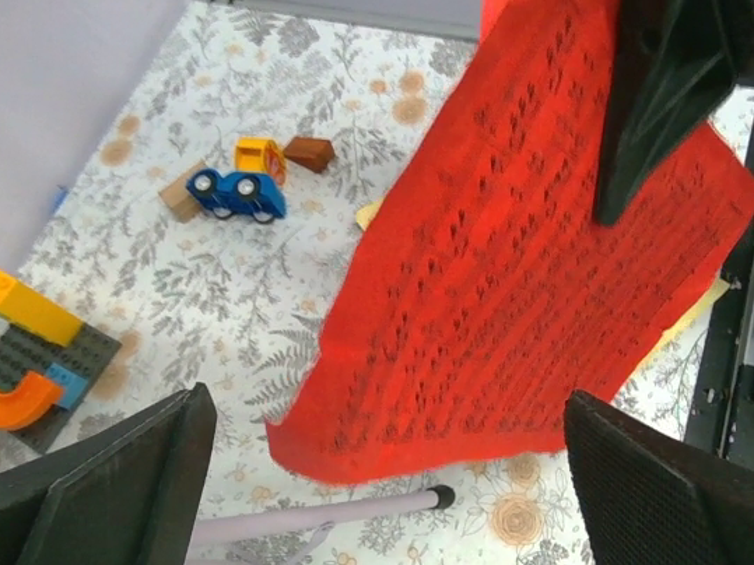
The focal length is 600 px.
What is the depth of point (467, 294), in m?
0.23
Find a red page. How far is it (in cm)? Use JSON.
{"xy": [507, 305], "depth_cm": 25.4}
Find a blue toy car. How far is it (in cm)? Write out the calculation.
Position in the image: (244, 193)
Edge pixels: (188, 191), (285, 200)
Size in the image = √((285 − 188)² + (200 − 191)²) = 97 px
Physical size ≈ 9.7 cm
Distance = focal length × physical size ÷ size in the image = 600 × 9.7 ÷ 97 = 60.0 cm
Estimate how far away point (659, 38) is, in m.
0.21
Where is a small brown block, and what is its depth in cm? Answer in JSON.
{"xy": [309, 151], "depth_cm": 64.6}
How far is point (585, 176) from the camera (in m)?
0.24
